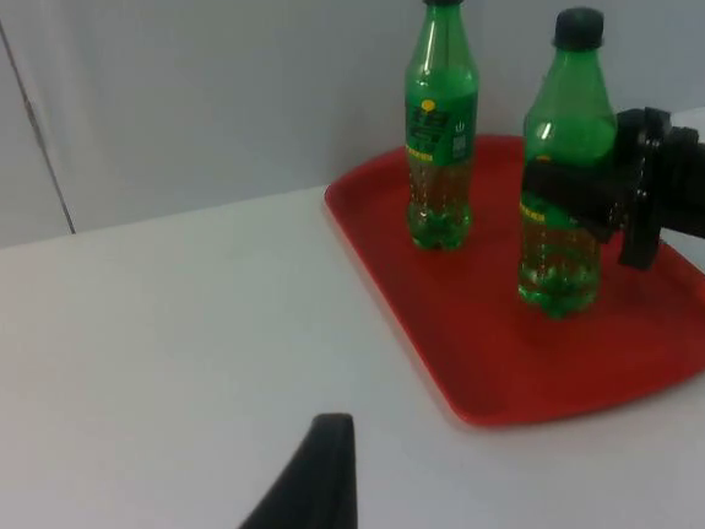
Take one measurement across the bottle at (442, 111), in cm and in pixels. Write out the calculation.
Real size ≈ 5.6 cm
Edges: (406, 111), (476, 111)
Size in the image = 476 - 406 = 70 px
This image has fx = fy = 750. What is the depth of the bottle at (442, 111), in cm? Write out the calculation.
Depth = focal length · real size / size in the image = 750 · 5.6 / 70 = 60.0 cm
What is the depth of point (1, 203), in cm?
68.1
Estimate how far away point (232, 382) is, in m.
0.56
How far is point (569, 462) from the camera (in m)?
0.50
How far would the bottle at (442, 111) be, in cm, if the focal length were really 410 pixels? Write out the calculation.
Depth = focal length · real size / size in the image = 410 · 5.6 / 70 = 32.8 cm
